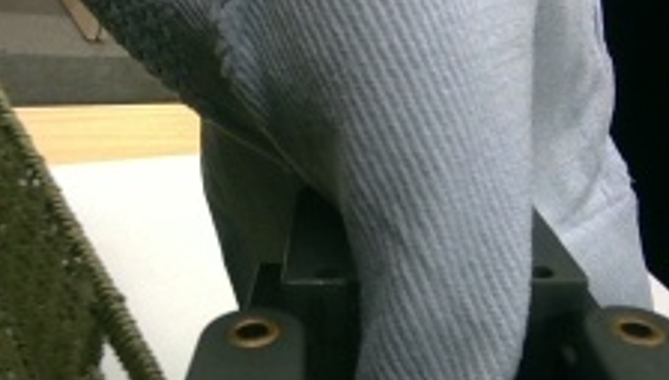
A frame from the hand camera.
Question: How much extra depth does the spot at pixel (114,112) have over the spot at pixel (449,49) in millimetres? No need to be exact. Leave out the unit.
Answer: 525

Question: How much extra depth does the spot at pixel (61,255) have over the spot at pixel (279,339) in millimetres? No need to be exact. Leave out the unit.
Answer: 215

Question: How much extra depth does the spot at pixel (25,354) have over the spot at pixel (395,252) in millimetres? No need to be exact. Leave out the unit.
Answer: 270

